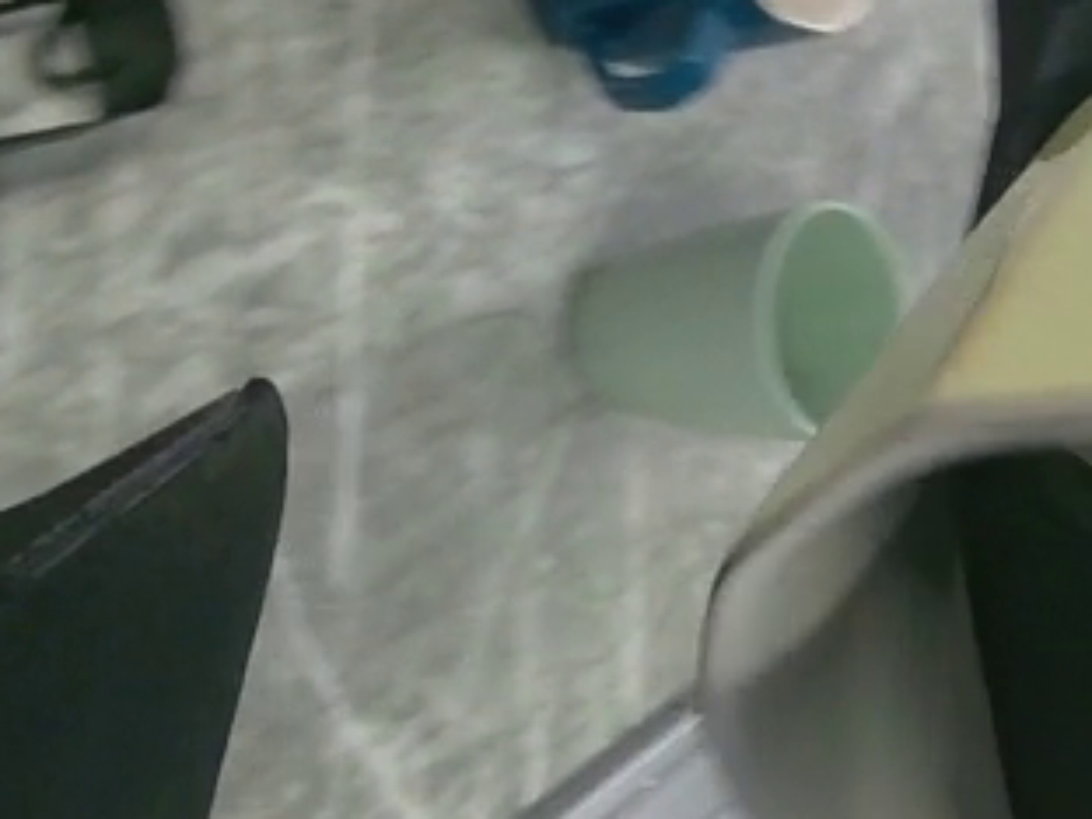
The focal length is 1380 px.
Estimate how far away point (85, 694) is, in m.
0.101
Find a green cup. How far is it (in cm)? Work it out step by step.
Position in the image: (743, 327)
Endpoints: (714, 227), (766, 434)
Size in the image = sqrt((766 - 714)^2 + (434 - 227)^2) = 213 px
Actual size ≈ 7.1 cm
Depth = focal length * actual size / size in the image = 1380 * 7.1 / 213 = 46.0 cm
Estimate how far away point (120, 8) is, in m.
0.344
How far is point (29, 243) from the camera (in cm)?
36.7
